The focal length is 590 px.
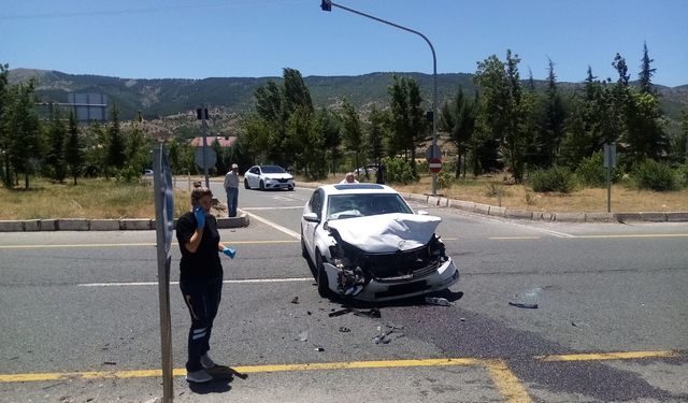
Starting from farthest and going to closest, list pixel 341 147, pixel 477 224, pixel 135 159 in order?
pixel 341 147 > pixel 135 159 > pixel 477 224

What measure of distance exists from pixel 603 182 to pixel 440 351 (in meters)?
23.6

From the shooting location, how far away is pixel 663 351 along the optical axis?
17.8 ft

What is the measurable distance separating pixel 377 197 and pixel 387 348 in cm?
373

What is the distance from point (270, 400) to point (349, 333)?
5.70 feet

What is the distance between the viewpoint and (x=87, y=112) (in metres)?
44.3

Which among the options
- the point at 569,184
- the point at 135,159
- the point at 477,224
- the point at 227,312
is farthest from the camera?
the point at 135,159

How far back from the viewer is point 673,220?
645 inches

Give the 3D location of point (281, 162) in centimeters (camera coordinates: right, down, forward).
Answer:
(-592, -364, 5538)

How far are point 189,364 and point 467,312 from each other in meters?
3.36

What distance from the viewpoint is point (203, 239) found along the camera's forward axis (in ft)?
15.6

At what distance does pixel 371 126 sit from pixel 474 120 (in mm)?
7674

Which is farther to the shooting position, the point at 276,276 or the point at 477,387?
the point at 276,276

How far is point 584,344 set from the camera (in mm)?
5672

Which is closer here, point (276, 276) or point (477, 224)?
point (276, 276)

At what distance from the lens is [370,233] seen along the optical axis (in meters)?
7.14

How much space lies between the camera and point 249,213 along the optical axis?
19438mm

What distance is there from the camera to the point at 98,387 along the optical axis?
4684mm

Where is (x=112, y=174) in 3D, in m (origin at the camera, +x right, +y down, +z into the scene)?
(-18.69, -2.17, 47.47)

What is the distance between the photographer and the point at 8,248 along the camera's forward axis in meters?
11.6

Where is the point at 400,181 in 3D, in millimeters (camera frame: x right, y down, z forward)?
(3109, -1125, 32406)

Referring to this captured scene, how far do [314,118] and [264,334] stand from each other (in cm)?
4267

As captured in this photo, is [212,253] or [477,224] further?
[477,224]
